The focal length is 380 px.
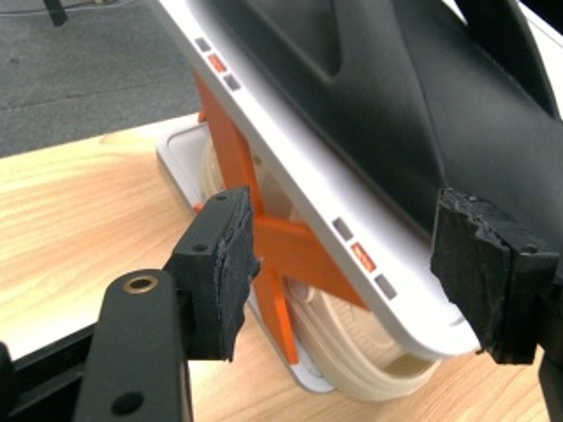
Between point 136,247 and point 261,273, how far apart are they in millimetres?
122

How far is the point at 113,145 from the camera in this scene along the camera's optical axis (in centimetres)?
34.4

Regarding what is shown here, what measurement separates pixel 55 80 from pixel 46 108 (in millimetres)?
114

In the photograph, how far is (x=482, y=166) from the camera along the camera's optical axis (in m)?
0.171

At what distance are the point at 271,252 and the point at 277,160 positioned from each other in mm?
66

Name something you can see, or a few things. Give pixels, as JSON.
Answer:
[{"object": "black shoe", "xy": [461, 113]}]

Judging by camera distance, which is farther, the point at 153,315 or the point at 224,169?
the point at 224,169

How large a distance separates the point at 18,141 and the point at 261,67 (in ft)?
3.673

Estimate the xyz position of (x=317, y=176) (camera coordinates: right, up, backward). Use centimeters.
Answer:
(1.5, 1.4, -15.6)

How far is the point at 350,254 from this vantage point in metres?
0.140

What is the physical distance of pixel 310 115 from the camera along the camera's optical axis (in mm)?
168

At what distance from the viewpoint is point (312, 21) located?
6.68 inches

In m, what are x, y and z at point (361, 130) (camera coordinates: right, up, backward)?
(0.034, 0.033, -0.157)

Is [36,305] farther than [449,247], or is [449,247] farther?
[36,305]

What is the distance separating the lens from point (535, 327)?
0.072m

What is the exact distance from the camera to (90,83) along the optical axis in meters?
1.195

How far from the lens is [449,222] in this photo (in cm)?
9.2

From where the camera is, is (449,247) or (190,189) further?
(190,189)
